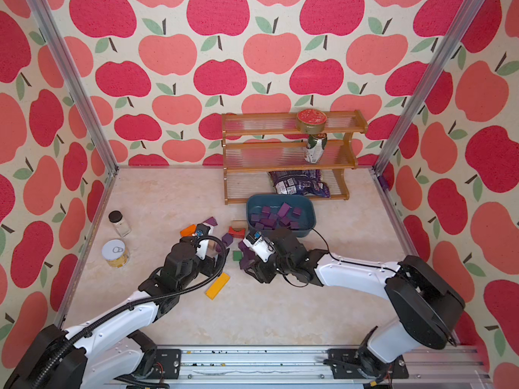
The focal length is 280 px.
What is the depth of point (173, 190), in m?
1.16
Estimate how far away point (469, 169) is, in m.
0.79
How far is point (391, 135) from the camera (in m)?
1.13
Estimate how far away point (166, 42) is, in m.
0.88
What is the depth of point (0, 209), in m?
0.66
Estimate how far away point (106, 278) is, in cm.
91.6
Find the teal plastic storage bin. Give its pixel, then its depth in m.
(290, 215), 1.064 m
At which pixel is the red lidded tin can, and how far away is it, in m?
(313, 121), 0.904 m
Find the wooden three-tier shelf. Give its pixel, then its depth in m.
(264, 154), 1.211 m
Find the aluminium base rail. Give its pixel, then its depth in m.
(186, 378), 0.739 m
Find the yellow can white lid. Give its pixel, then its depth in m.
(114, 252), 0.910 m
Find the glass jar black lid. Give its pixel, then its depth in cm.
(116, 217), 94.6 cm
